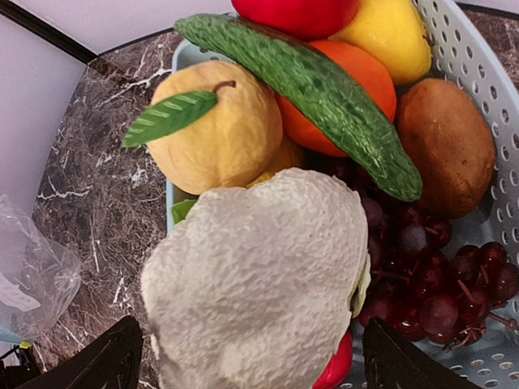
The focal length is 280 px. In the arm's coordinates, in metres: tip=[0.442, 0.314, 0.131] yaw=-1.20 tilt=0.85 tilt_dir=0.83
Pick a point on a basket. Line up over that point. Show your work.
Basket: at (464, 60)
Going straight down, the gripper lands at: (252, 335)
Error right in the image ≈ 0.120 m
Error up in the image ≈ 0.135 m
Image right, in the arm's axes = (cos(yaw), sin(yaw)) = (cos(-1.20), sin(-1.20)) = (0.362, -0.932)
Image up, in the arm's axes = (-sin(yaw), cos(yaw)) = (0.932, 0.362)
Move = error right × image right + error up × image up = 0.120 × (0.362, -0.932) + 0.135 × (0.932, 0.362) = (0.169, -0.063) m
New position = tip + move = (0.442, 0.314) + (0.169, -0.063) = (0.611, 0.251) m
Length of the move = √(0.169² + (-0.063)²) = 0.180 m
Lined up to begin with (within 0.02 m)? 0.180 ≥ 0.02, so no
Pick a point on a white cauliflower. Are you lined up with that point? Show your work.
White cauliflower: at (251, 283)
Going straight down, the gripper lands at: (252, 335)
Error right in the image ≈ 0.008 m
Error up in the image ≈ 0.021 m
Image right, in the arm's axes = (cos(yaw), sin(yaw)) = (cos(-1.20), sin(-1.20)) = (0.362, -0.932)
Image up, in the arm's axes = (-sin(yaw), cos(yaw)) = (0.932, 0.362)
Move = error right × image right + error up × image up = 0.008 × (0.362, -0.932) + 0.021 × (0.932, 0.362) = (0.022, 0.000) m
New position = tip + move = (0.442, 0.314) + (0.022, 0.000) = (0.464, 0.314) m
Length of the move = √(0.022² + 0.000²) = 0.022 m
Lined up (within 0.02 m)? 0.022 ≥ 0.02, so no
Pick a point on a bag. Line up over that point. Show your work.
Bag: at (26, 308)
Going straight down, the gripper lands at: (252, 335)
Error right in the image ≈ -0.270 m
Error up in the image ≈ -0.030 m (as if seen from straight overhead; perspective puts the point's pixel above the landing spot)
Image right, in the arm's axes = (cos(yaw), sin(yaw)) = (cos(-1.20), sin(-1.20)) = (0.362, -0.932)
Image up, in the arm's axes = (-sin(yaw), cos(yaw)) = (0.932, 0.362)
Move = error right × image right + error up × image up = -0.270 × (0.362, -0.932) + (-0.030) × (0.932, 0.362) = (-0.126, 0.241) m
New position = tip + move = (0.442, 0.314) + (-0.126, 0.241) = (0.316, 0.555) m
Length of the move = √((-0.126)² + 0.241²) = 0.272 m
Lined up to begin with (within 0.02 m)? 0.272 ≥ 0.02, so no
